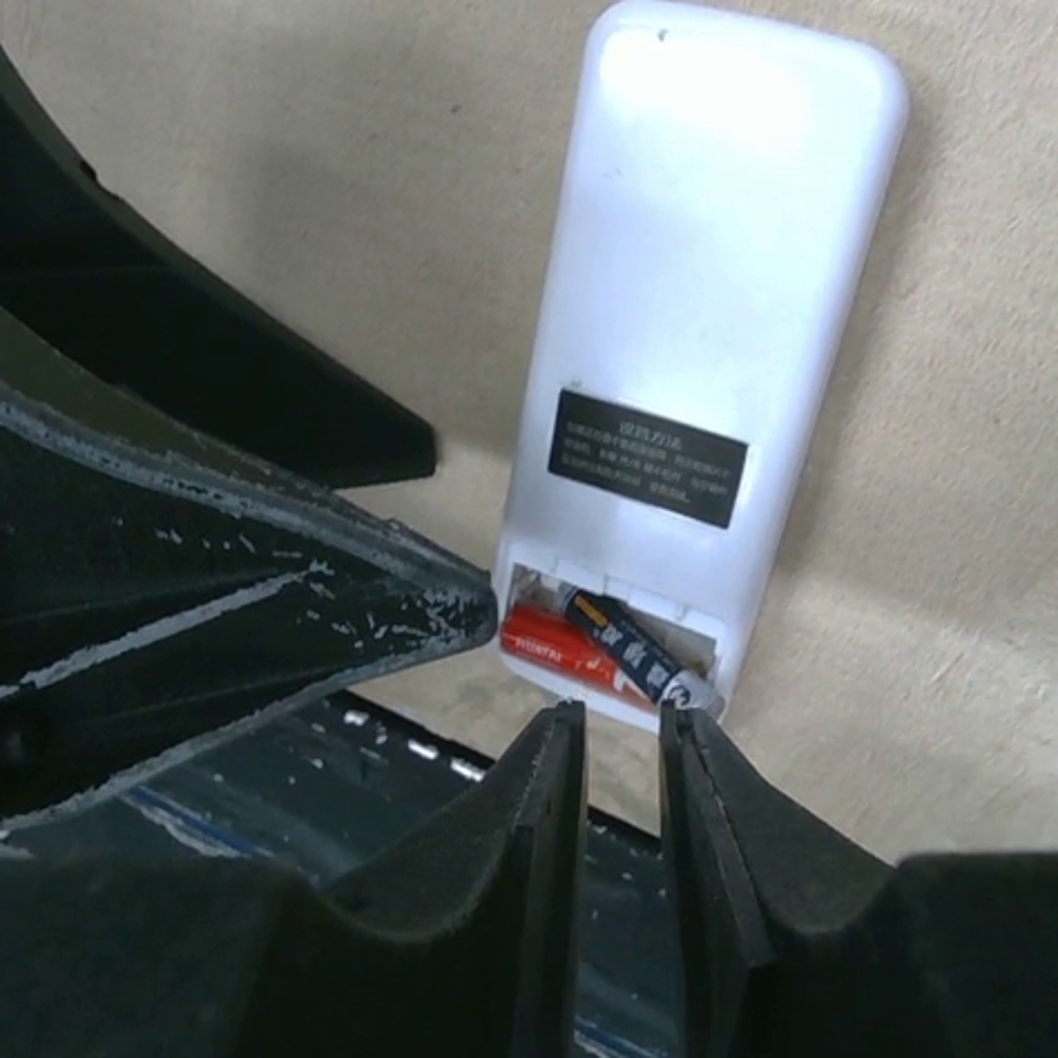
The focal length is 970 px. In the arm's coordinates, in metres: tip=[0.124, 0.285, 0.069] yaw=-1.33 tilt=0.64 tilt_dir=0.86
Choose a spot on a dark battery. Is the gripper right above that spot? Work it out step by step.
Dark battery: at (637, 652)
Going straight down, the gripper lands at: (712, 624)
Gap right in the image ≈ -0.014 m
Gap up in the image ≈ -0.007 m
Image right, in the arm's axes = (cos(yaw), sin(yaw)) = (cos(-1.33), sin(-1.33)) = (0.238, -0.971)
Image up, in the arm's axes = (-sin(yaw), cos(yaw)) = (0.971, 0.238)
Move = gap right · image right + gap up · image up = -0.014 · (0.238, -0.971) + (-0.007) · (0.971, 0.238) = (-0.010, 0.012) m
New position = tip + move = (0.124, 0.285) + (-0.010, 0.012) = (0.114, 0.297) m
Length of the move = √((-0.010)² + 0.012²) = 0.016 m
Lined up (within 0.02 m)? 0.016 < 0.02, so yes
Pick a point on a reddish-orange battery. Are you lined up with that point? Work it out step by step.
Reddish-orange battery: at (561, 648)
Going straight down, the gripper lands at: (712, 624)
Gap right in the image ≈ -0.034 m
Gap up in the image ≈ -0.011 m
Image right, in the arm's axes = (cos(yaw), sin(yaw)) = (cos(-1.33), sin(-1.33)) = (0.238, -0.971)
Image up, in the arm's axes = (-sin(yaw), cos(yaw)) = (0.971, 0.238)
Move = gap right · image right + gap up · image up = -0.034 · (0.238, -0.971) + (-0.011) · (0.971, 0.238) = (-0.019, 0.030) m
New position = tip + move = (0.124, 0.285) + (-0.019, 0.030) = (0.105, 0.315) m
Length of the move = √((-0.019)² + 0.030²) = 0.036 m
Lined up (within 0.02 m)? 0.036 ≥ 0.02, so no
